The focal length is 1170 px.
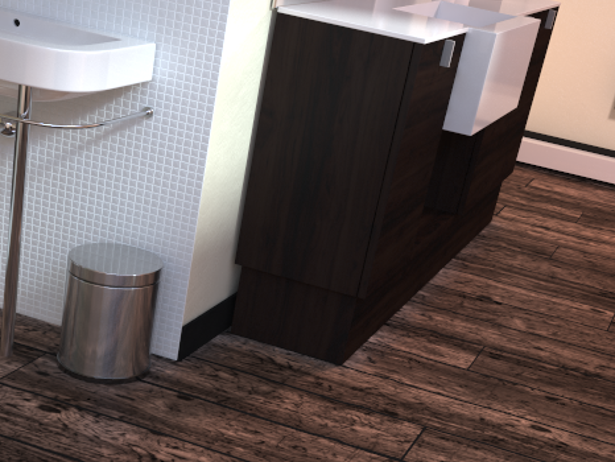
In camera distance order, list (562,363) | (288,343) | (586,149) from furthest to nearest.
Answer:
1. (586,149)
2. (562,363)
3. (288,343)

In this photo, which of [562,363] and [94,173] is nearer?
[94,173]

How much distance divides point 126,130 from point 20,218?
355mm

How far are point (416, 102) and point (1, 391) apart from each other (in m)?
1.17

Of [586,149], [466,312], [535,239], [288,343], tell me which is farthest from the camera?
[586,149]

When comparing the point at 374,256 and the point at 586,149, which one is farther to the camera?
the point at 586,149

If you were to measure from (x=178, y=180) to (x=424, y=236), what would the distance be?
104 centimetres

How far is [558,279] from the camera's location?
4.07 metres

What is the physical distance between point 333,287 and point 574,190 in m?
2.75

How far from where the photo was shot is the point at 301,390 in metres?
2.85

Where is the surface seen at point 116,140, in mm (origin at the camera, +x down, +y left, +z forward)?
(-207, 445, 2793)

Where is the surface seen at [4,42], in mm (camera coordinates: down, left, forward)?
(-373, 607, 2433)

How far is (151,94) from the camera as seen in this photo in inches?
107

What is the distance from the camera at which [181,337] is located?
2882mm

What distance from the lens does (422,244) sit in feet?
11.6

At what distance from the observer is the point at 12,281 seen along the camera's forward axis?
2.61 meters

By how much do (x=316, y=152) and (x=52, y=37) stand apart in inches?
26.1

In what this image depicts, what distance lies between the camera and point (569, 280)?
408 cm

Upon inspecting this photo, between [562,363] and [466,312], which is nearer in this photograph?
[562,363]

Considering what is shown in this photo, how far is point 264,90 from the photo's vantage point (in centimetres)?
290

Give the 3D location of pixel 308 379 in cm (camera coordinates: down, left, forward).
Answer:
(37, 0, 292)

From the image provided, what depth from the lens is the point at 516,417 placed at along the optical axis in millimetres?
2893

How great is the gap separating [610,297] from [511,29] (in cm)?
116
